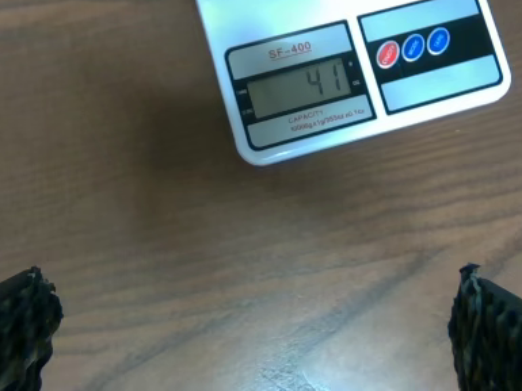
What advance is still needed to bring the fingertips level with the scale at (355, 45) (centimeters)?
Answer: approximately 16.0 centimeters
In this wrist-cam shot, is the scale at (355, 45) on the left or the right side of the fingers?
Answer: right
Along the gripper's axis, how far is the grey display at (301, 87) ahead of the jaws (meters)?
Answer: approximately 0.147 meters
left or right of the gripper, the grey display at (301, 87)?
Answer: right
